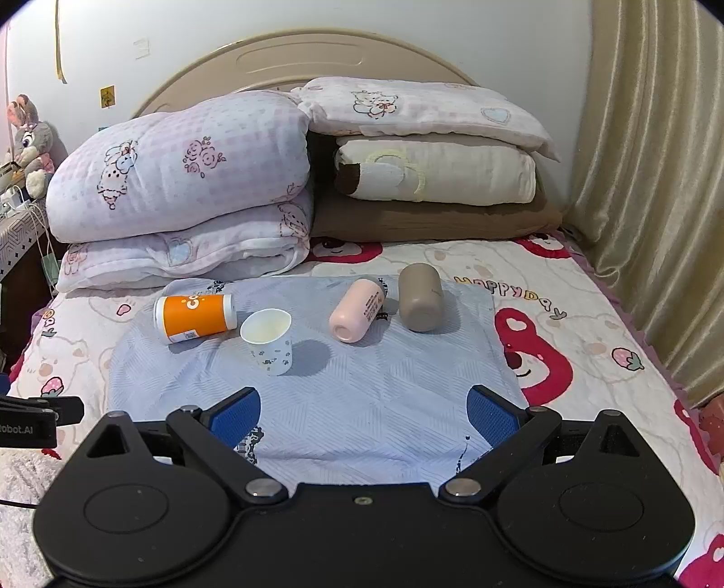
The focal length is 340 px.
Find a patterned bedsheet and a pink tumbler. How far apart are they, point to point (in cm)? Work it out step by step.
Patterned bedsheet: pixel (574, 358), depth ≈ 54.0 cm
Pink tumbler: pixel (358, 307), depth ≈ 52.6 cm
Difference in the image plane ≈ 41.6 cm
Depth difference = 54.0 - 52.6 = 1.4 cm
Distance = √(difference in the image plane² + depth difference²) = √(41.6² + 1.4²) = 41.6 cm
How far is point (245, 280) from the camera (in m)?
0.67
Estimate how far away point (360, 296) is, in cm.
54.4
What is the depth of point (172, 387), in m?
0.46
